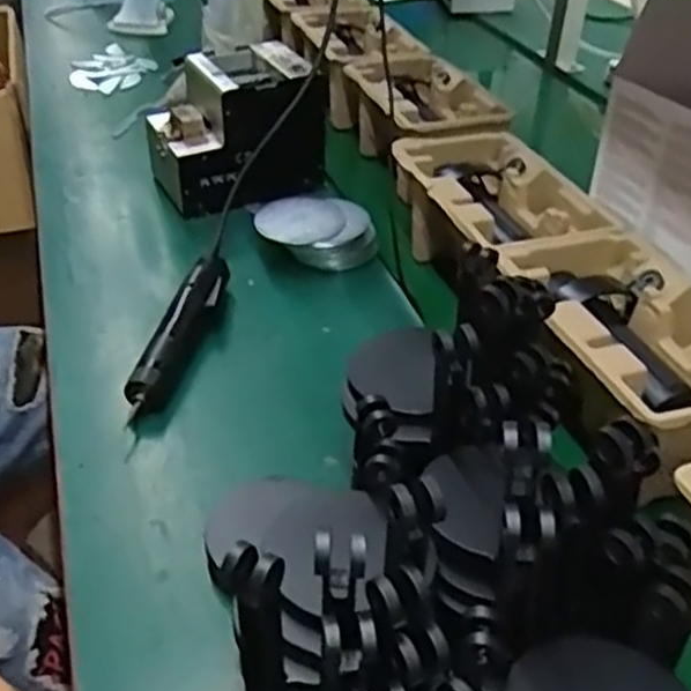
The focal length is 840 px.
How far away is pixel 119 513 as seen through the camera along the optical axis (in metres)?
0.616

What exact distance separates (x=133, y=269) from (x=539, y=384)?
1.622ft

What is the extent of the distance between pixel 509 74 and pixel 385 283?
96.9cm

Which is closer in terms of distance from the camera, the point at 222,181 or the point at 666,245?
the point at 666,245

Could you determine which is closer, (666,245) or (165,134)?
(666,245)

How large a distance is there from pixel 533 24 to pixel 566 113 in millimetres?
271

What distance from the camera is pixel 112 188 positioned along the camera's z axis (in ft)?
3.226

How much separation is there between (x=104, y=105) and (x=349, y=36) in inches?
15.32

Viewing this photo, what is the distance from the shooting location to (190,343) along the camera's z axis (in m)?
0.750

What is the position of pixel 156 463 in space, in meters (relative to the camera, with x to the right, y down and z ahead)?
(-0.149, 0.093, 0.658)

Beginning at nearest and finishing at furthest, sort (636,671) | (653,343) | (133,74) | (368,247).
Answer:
(636,671) < (653,343) < (368,247) < (133,74)

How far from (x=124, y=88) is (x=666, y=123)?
864 mm

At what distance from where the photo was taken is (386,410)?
1.784 ft

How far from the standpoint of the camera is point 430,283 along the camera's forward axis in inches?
35.82

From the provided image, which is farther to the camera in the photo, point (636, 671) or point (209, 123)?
point (209, 123)

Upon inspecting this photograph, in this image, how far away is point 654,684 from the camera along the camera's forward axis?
0.456 m

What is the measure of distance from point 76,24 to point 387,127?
31.27 inches

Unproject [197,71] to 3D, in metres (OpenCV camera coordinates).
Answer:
(-0.170, -0.314, 0.937)

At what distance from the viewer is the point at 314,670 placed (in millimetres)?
447

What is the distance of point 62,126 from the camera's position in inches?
45.24

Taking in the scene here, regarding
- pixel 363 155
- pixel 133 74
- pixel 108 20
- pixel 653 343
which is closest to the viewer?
pixel 653 343

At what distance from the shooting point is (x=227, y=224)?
91.9 centimetres

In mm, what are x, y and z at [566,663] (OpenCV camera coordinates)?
(115, 165, 452)
